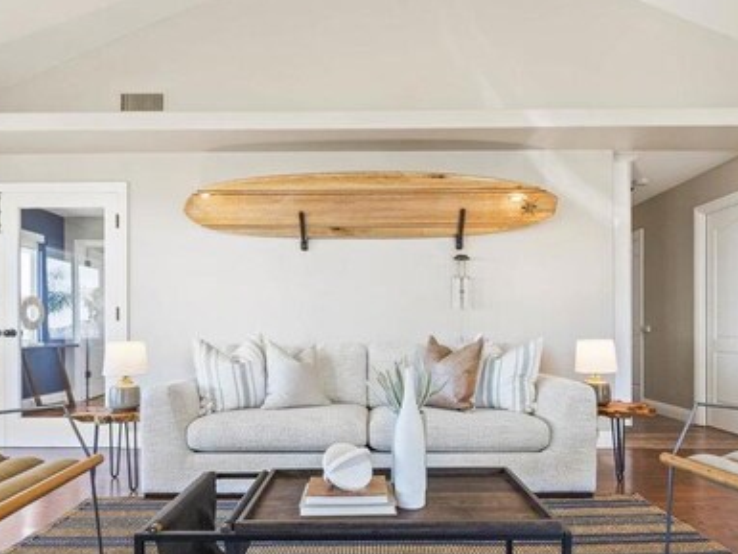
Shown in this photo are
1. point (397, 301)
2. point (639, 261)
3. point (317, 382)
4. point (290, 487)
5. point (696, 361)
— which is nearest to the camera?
point (290, 487)

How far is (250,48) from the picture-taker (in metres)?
4.53

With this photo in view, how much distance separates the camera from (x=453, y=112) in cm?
402

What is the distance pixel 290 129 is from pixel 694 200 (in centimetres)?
392

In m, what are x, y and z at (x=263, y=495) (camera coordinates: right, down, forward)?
(-0.34, 0.70, 1.90)

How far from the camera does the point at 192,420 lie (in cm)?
317

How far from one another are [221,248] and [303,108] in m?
1.16

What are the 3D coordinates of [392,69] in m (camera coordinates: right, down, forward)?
(0.16, -1.47, 4.51)

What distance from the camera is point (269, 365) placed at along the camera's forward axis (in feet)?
11.5

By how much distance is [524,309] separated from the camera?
437cm

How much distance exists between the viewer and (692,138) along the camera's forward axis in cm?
427

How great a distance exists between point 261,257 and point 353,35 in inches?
67.8

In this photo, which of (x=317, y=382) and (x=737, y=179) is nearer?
(x=317, y=382)

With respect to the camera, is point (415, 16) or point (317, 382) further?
point (415, 16)

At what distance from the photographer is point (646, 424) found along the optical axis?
5421 mm

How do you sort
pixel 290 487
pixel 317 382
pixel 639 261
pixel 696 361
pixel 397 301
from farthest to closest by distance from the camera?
1. pixel 639 261
2. pixel 696 361
3. pixel 397 301
4. pixel 317 382
5. pixel 290 487

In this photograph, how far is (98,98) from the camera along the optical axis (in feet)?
14.8

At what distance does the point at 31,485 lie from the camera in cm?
184

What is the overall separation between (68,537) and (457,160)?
3332mm

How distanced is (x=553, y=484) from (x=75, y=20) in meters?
4.11

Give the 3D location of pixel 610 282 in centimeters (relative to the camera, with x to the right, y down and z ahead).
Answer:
(173, 5, 438)

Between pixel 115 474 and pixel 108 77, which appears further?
pixel 108 77

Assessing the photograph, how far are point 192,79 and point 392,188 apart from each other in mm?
1674
